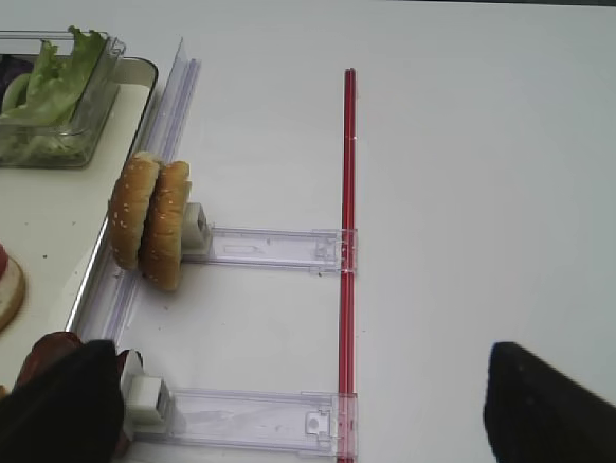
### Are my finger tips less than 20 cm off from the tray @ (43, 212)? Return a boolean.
false

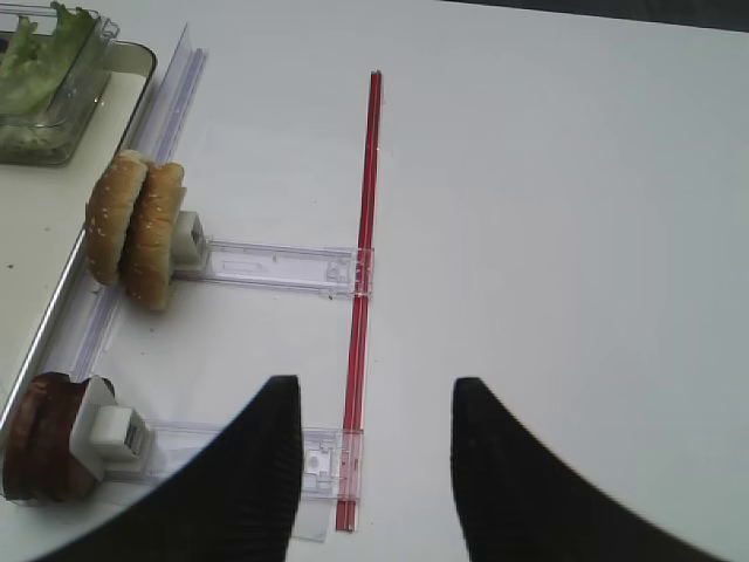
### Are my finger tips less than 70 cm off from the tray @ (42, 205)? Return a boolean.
true

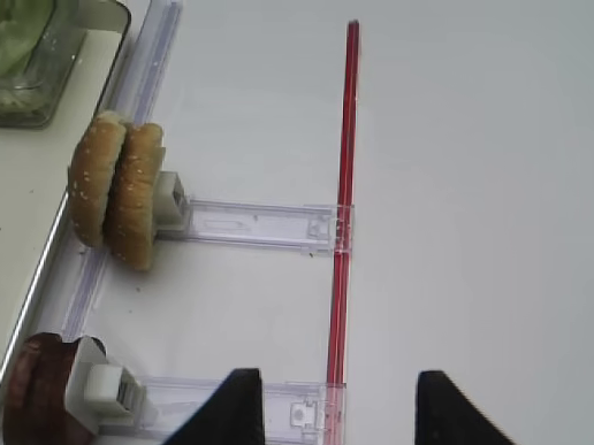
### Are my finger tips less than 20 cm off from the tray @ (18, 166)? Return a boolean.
false

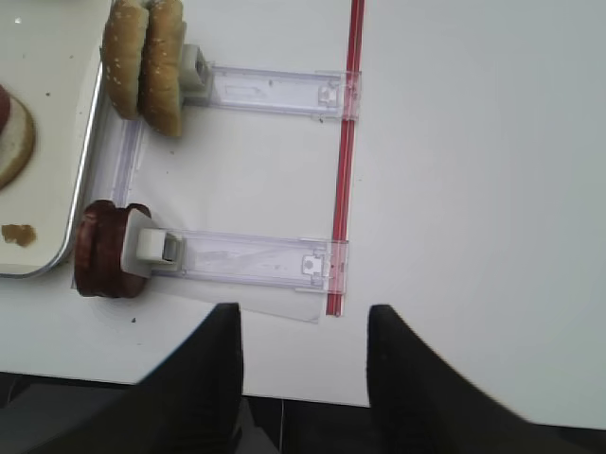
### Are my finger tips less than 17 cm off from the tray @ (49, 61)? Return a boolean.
false

